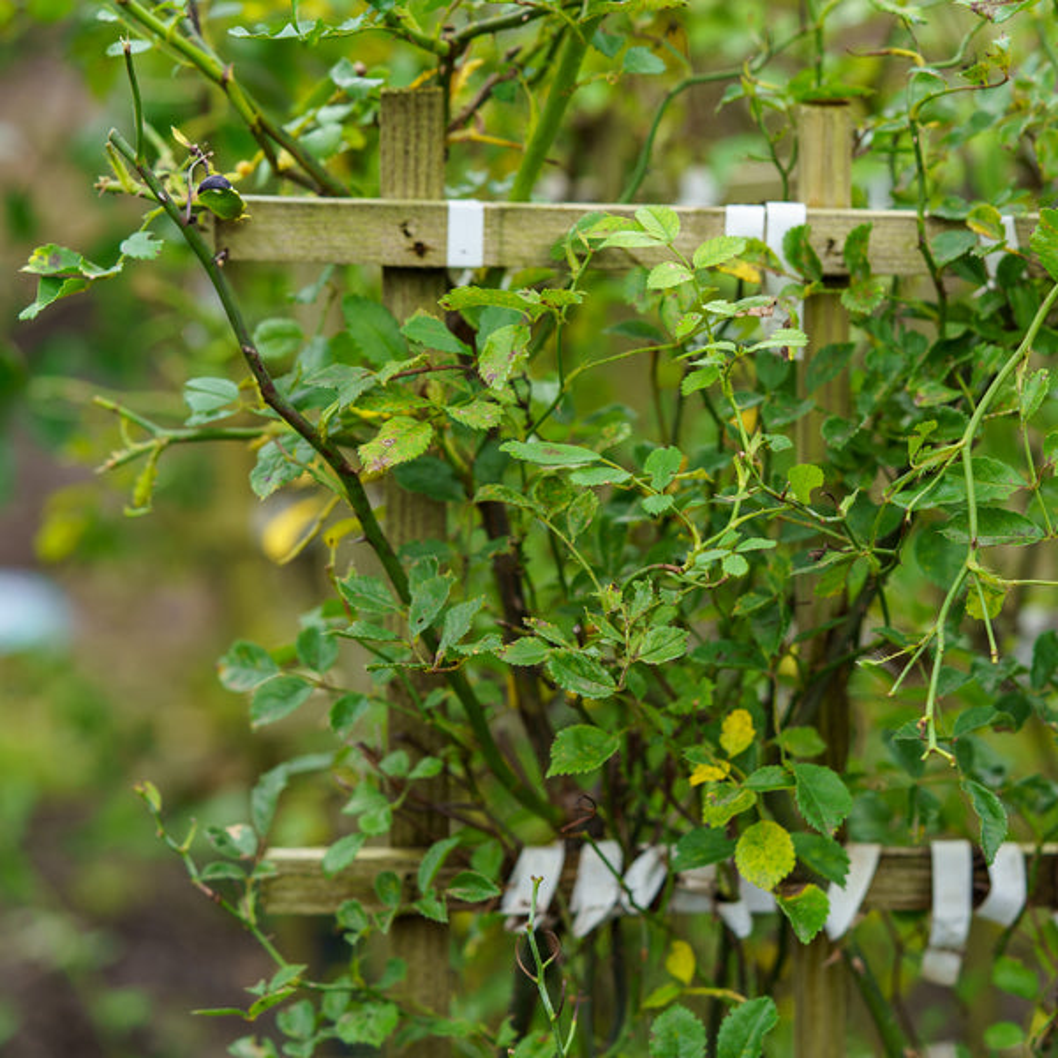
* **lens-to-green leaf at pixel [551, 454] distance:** 930 mm
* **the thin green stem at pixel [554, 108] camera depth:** 1077 mm
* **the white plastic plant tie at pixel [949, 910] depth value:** 1129 mm
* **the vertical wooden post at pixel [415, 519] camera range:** 1112 mm
